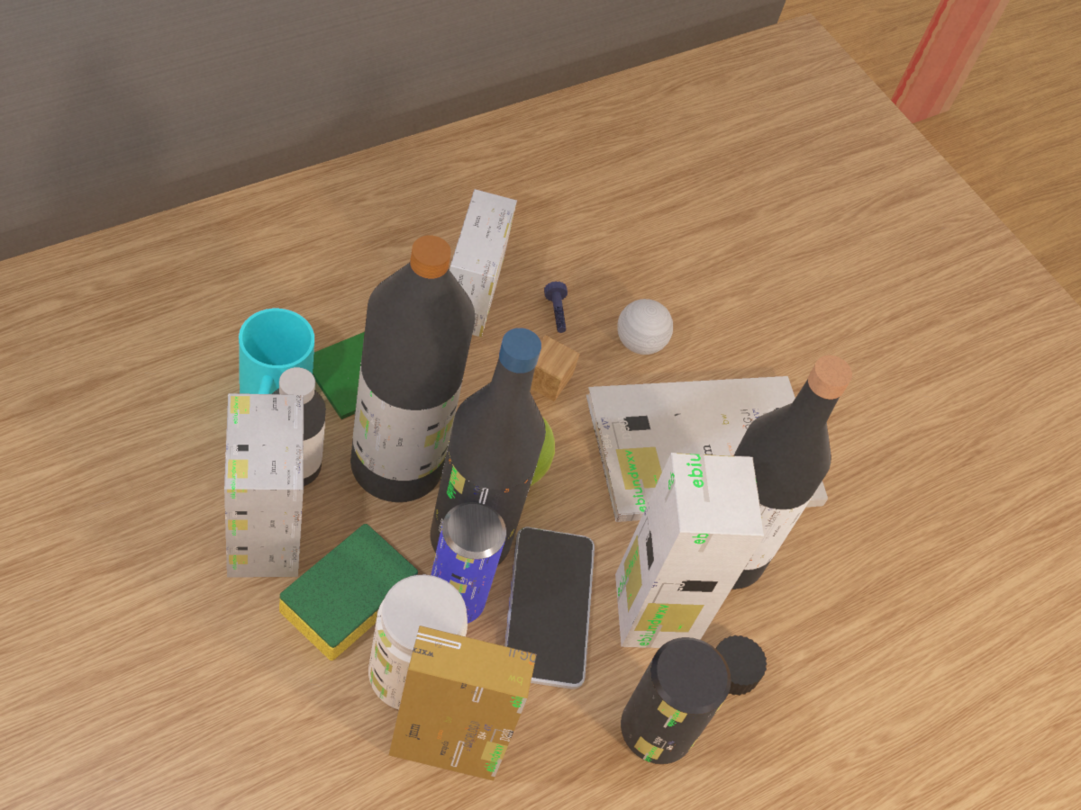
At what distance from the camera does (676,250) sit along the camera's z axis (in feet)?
5.09

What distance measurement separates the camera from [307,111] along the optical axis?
1.54 m

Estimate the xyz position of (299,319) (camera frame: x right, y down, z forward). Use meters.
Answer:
(-0.221, -0.078, 1.302)

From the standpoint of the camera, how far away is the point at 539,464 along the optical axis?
1300 millimetres

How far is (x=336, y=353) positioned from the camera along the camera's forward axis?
4.559ft

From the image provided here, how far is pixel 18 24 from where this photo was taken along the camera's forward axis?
4.116 feet

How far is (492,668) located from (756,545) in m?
0.23

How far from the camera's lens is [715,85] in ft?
5.62

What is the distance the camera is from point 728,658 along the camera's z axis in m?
1.26

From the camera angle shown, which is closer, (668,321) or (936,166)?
(668,321)

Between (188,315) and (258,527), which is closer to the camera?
(258,527)

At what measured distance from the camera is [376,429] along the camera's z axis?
1229 millimetres

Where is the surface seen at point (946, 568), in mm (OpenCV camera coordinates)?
(394, 159, 1377)

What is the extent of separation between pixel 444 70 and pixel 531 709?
75.8cm

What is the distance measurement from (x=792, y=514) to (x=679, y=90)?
0.67 m

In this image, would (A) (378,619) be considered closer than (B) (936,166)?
Yes

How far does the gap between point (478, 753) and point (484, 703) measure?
0.10 meters
